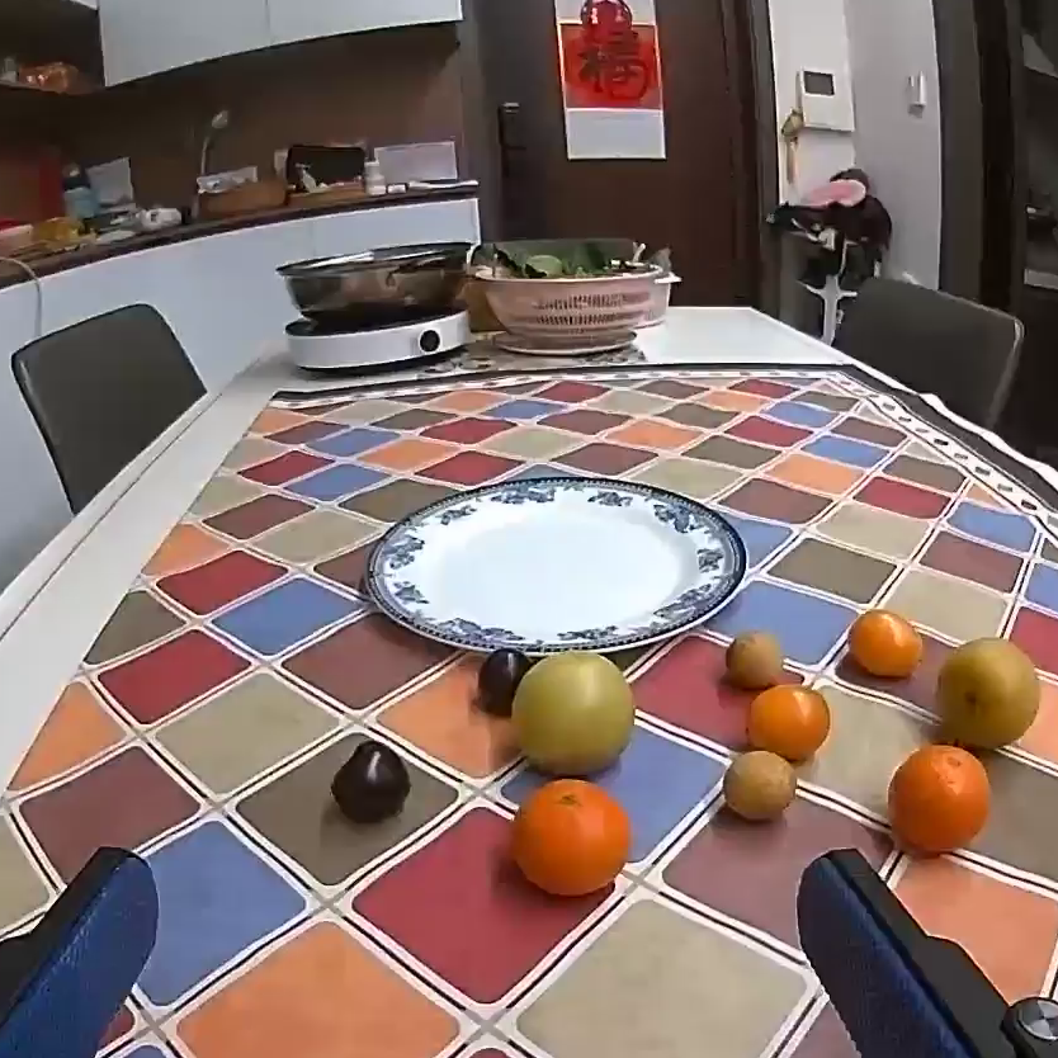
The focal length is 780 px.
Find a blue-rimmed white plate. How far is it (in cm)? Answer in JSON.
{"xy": [538, 565], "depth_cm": 45.6}
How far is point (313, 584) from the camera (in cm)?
46.8
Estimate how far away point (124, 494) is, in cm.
65.1
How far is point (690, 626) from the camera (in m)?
0.368
